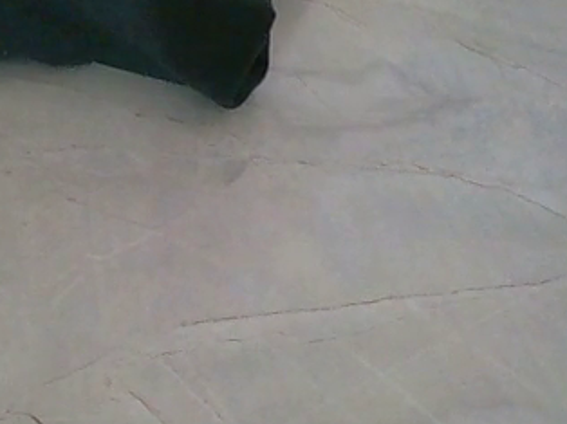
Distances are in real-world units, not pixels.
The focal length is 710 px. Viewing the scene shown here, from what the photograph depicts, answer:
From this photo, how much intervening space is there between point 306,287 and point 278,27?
10.6cm

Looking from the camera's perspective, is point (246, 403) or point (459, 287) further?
point (459, 287)

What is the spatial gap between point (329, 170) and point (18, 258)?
3.58 inches

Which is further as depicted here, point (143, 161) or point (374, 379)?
point (143, 161)

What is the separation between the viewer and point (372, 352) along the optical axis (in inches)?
6.82

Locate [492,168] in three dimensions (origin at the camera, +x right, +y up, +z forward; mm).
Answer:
(60, 13, 221)

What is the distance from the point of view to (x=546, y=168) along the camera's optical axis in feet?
0.739

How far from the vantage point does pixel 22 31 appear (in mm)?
200

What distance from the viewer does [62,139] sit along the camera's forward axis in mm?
198

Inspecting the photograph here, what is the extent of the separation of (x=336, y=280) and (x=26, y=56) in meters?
0.118

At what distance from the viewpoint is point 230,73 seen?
0.664ft

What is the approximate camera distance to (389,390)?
0.168 metres

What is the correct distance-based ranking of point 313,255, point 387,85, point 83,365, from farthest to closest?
1. point 387,85
2. point 313,255
3. point 83,365

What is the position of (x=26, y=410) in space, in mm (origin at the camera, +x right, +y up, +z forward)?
(-56, -43, 146)

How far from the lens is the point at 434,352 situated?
0.177 metres

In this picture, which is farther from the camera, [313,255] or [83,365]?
[313,255]

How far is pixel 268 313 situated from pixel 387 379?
3.1cm

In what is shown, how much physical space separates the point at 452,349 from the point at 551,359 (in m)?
0.024

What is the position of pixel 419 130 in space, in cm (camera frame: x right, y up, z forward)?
(4.1, 2.5, 22.7)

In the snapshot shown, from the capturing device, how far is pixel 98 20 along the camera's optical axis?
196mm

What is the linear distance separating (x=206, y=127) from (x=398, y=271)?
69mm

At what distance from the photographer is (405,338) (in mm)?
177

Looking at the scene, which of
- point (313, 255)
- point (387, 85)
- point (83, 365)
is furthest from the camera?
point (387, 85)
